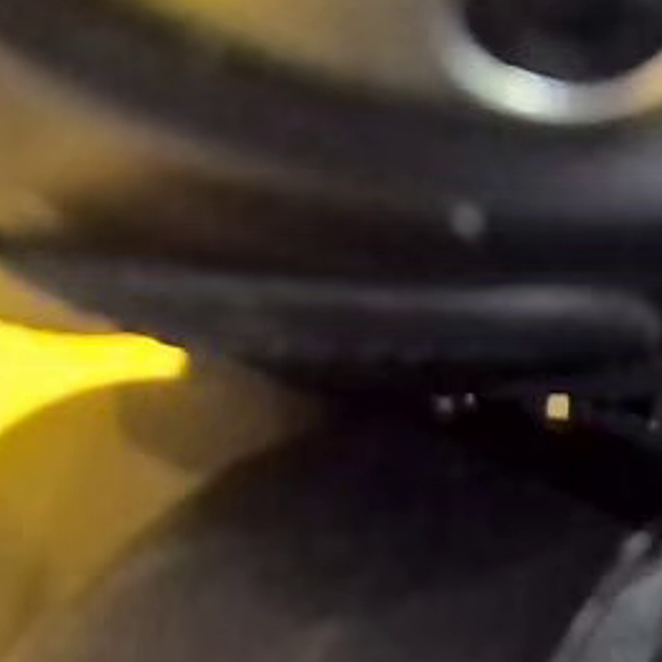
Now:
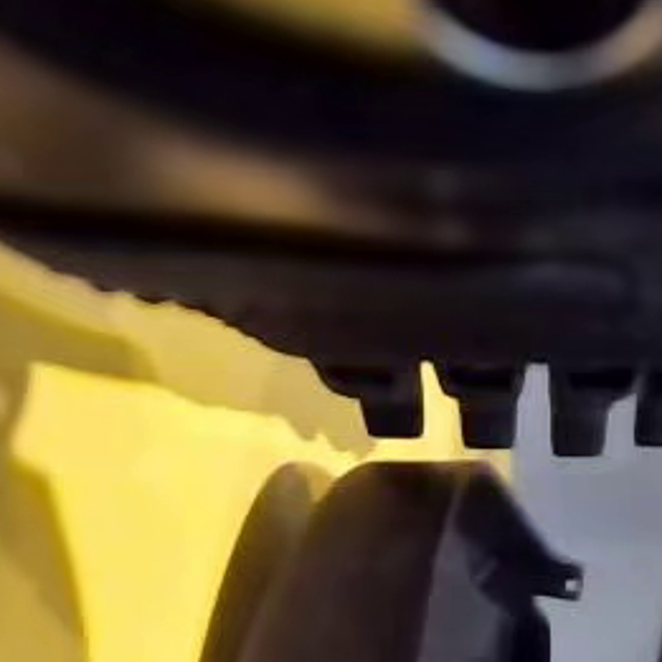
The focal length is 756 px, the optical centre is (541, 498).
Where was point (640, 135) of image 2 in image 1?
moved
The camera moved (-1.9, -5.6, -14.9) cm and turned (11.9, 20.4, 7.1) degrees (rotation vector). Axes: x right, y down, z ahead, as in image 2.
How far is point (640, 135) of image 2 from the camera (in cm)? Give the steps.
Same point in image 1: it moved, so can't triangulate
Estimated depth: about 4.7 cm
